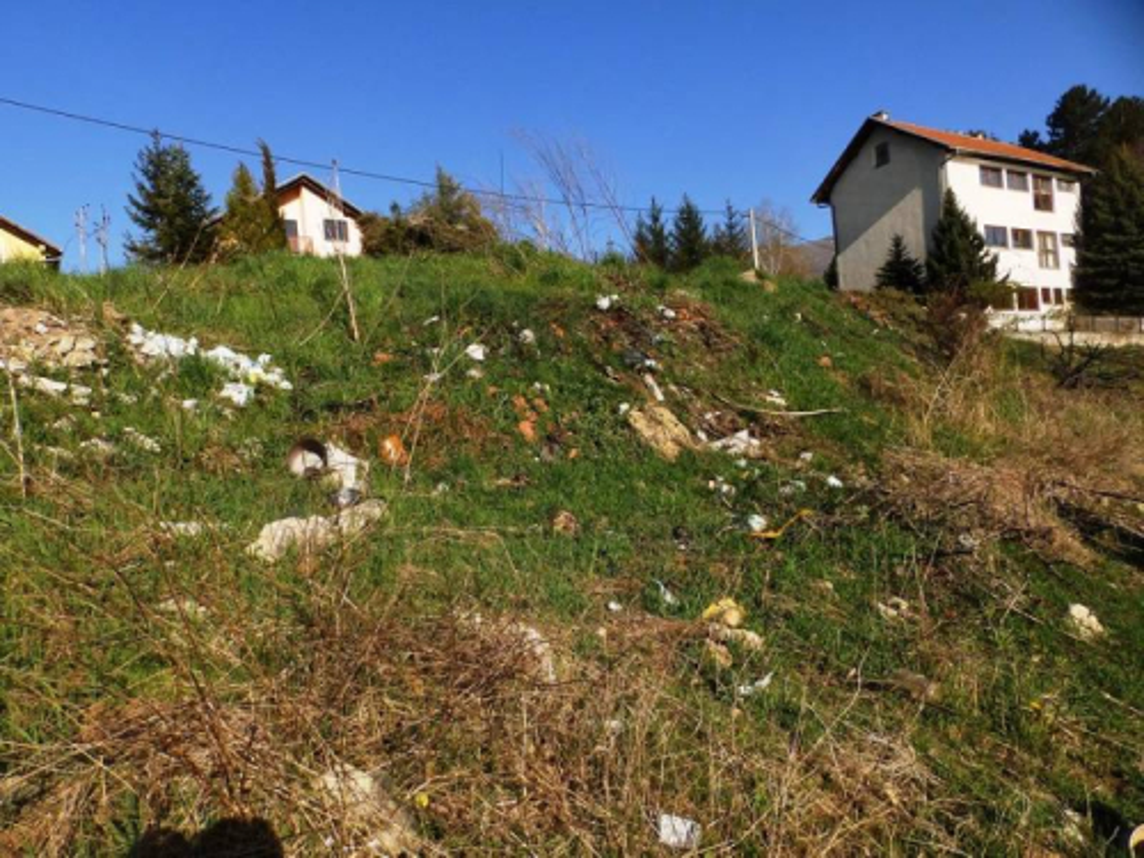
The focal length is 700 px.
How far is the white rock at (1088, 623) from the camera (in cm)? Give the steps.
Opposite edges: (1069, 604), (1100, 637)
Real size ~ 20.3 cm
Apparent size = sqrt((1100 - 1069)**2 + (637 - 604)**2) = 45 px
Depth = focal length * real size / apparent size = 700 * 20.3 / 45 = 315.8 cm
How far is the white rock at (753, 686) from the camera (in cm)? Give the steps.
Opposite edges: (736, 691), (774, 675)
Real size ~ 14.0 cm
Apparent size = sqrt((774 - 736)**2 + (691 - 675)**2) = 41 px
Depth = focal length * real size / apparent size = 700 * 14.0 / 41 = 239.0 cm
